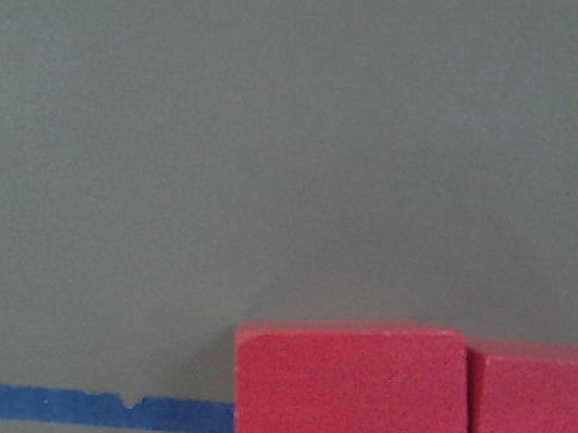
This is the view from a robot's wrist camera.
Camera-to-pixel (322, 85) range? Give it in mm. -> ~192 mm.
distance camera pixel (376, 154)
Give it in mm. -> ~191 mm.
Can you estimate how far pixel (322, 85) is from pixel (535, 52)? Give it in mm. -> ~65 mm.
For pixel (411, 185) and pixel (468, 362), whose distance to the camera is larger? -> Pixel (411, 185).
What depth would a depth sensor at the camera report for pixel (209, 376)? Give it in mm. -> ~182 mm.
